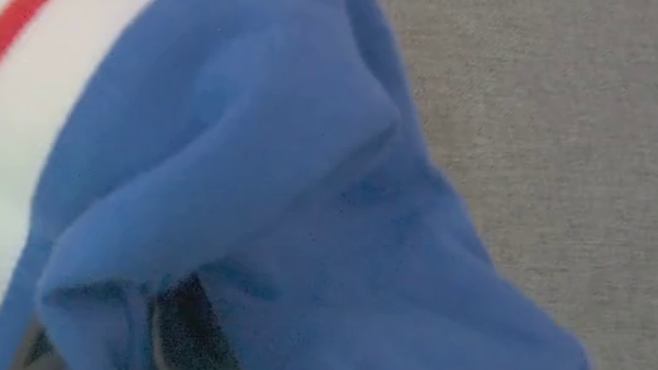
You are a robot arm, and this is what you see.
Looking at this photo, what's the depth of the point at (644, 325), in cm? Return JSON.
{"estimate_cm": 23.1}

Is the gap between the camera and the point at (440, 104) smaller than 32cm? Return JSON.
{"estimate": true}

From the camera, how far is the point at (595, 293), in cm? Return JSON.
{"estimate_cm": 22.9}

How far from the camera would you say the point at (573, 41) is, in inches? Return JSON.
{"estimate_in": 10.3}

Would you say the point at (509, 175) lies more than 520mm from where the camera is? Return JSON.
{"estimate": false}

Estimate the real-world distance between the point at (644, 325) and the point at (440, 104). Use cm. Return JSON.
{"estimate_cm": 9.4}

